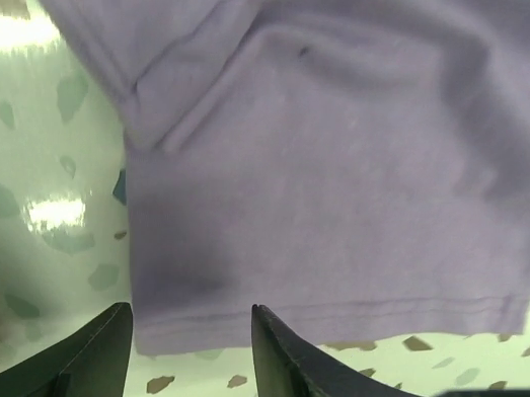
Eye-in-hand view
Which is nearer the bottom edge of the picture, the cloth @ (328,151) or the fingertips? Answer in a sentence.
The fingertips are nearer the bottom of the picture than the cloth @ (328,151).

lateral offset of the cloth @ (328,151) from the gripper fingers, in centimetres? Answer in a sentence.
Centering the tool tip on the cloth @ (328,151) calls for a sideways translation of 5.3 cm right.

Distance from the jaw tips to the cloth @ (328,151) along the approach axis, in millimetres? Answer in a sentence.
To be level with the cloth @ (328,151), the gripper must still advance 47 mm.

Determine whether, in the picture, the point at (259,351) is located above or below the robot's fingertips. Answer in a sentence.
In the picture, the point at (259,351) is below the robot's fingertips.

